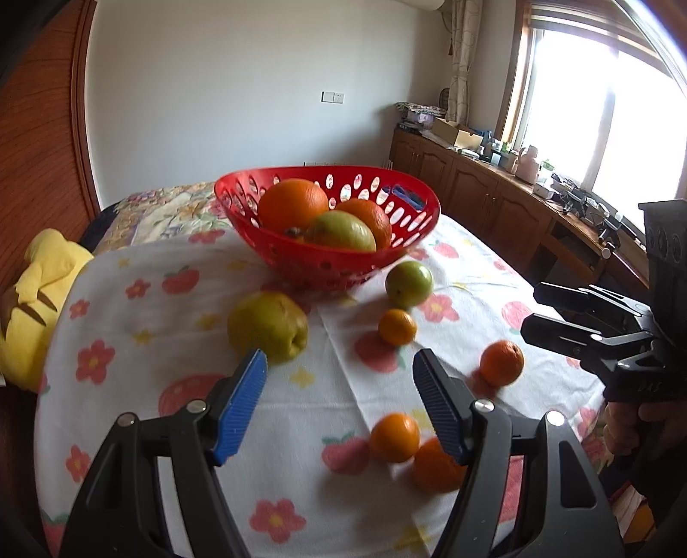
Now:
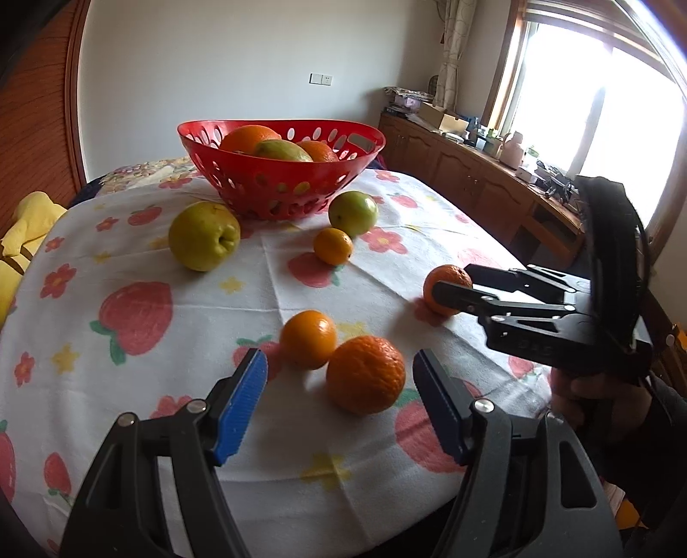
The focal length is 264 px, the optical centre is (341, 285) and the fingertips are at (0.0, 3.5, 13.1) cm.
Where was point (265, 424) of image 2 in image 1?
[360, 511]
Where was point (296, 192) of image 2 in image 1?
[358, 272]
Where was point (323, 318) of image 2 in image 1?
[406, 418]
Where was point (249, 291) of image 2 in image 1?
[323, 384]
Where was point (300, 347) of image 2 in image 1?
[391, 450]
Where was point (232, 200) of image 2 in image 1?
[284, 274]
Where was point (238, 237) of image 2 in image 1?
[308, 331]
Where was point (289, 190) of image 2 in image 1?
[352, 272]
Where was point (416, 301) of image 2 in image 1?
[473, 375]
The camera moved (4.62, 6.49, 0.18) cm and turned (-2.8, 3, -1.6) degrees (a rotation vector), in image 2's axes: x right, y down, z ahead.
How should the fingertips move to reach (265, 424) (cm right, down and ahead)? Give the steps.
Match in image 1: (360, 511)
Lens distortion: too large to triangulate
Depth ≈ 13.3 cm
Right of the camera ≈ -4.4 cm
Down from the camera ≈ 8.1 cm
Offset = (right, down, depth) − fingertips = (-4.4, 8.1, 13.3) − (0.0, 3.5, 13.1) = (-4.4, 4.6, 0.2) cm
Would closing now pinch that exact spot? no
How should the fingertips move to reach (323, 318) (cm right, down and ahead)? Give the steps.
Match in image 1: (406, 418)
Lens distortion: too large to triangulate
Depth ≈ 16.1 cm
Right of the camera = (x − centre x) × depth / focal length = (323 − 341) × 16.1 / 264 = -1.1 cm
Down from the camera = (y − centre y) × depth / focal length = (318 − 285) × 16.1 / 264 = 2.0 cm
Offset = (right, down, depth) − fingertips = (-1.1, 2.0, 16.1) − (0.0, 3.5, 13.1) = (-1.1, -1.5, 3.0) cm
Would closing now pinch that exact spot? no
